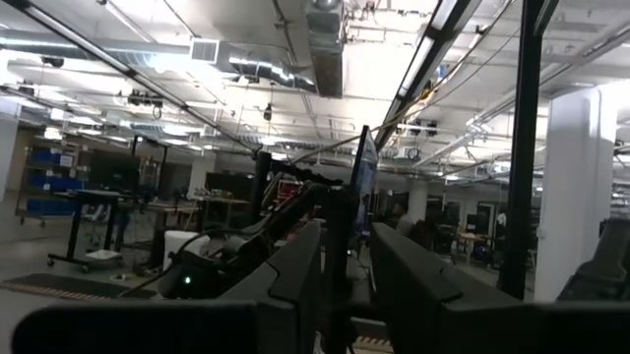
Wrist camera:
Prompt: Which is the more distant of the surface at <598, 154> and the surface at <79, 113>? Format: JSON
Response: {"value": "surface at <79, 113>"}

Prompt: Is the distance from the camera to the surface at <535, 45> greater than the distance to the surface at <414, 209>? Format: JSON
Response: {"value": false}

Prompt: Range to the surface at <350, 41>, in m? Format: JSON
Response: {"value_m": 3.27}

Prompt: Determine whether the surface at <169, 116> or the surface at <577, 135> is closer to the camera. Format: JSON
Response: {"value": "surface at <577, 135>"}

